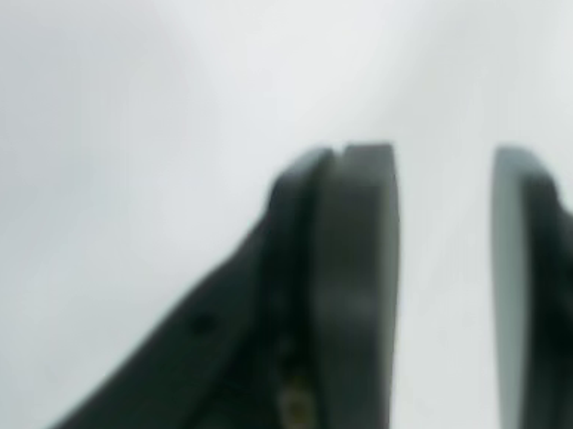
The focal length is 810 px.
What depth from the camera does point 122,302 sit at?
22.2 centimetres

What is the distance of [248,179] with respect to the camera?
0.234m

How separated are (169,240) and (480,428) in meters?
0.101

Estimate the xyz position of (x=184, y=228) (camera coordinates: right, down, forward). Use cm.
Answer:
(-2.6, 0.4, 22.8)

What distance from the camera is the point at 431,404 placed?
224 mm

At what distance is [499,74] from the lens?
249 millimetres

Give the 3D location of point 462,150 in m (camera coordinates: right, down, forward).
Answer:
(0.054, -0.019, 0.241)

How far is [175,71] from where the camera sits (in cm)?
23.9

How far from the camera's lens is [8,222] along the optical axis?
0.740 feet

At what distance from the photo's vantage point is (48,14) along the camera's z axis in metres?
0.240

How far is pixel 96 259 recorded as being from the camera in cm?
22.5

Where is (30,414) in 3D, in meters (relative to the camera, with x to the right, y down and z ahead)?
(-0.062, 0.050, 0.214)

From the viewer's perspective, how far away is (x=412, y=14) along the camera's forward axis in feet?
0.822
